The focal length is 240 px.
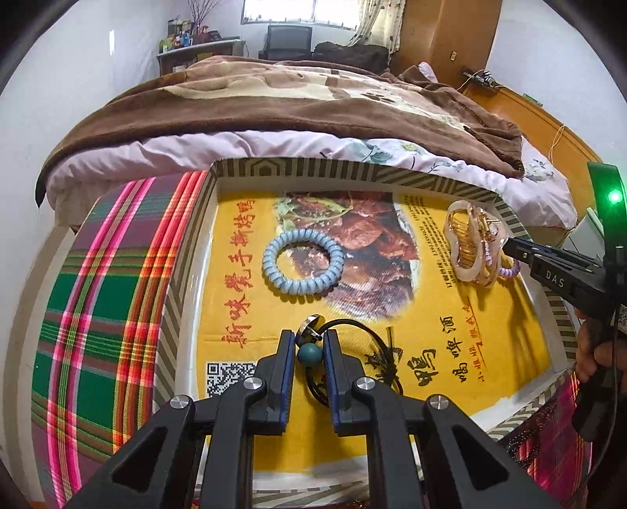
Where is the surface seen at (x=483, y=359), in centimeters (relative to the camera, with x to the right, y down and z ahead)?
(12.8, 6.3, 13.6)

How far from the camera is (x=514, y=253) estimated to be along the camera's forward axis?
0.173 m

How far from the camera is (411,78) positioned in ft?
3.967

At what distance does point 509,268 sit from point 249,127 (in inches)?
18.76

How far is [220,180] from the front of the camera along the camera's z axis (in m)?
0.191

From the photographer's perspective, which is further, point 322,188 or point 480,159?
point 480,159

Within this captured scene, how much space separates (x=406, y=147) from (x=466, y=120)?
93.7cm

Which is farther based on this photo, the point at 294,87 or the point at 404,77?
the point at 404,77

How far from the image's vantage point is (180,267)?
12.1cm

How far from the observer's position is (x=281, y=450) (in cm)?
9.9

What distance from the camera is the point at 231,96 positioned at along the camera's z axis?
50.4 cm

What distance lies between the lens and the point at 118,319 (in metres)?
0.126

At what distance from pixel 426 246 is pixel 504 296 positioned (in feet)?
0.313

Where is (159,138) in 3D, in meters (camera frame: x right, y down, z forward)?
(-0.288, -0.258, 0.338)

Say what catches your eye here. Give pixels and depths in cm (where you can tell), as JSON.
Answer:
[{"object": "shallow striped box tray", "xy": [250, 169], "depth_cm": 19.2}, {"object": "teal bead", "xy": [309, 355], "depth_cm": 11.6}, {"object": "light blue coil hair tie", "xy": [302, 260]}, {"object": "plaid cloth", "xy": [102, 313]}, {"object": "metal charm", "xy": [311, 328], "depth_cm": 13.1}]

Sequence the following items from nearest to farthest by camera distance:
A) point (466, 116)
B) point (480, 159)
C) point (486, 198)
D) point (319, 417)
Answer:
point (319, 417) < point (486, 198) < point (480, 159) < point (466, 116)

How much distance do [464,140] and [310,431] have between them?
36.36 inches

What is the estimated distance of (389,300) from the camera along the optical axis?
155mm
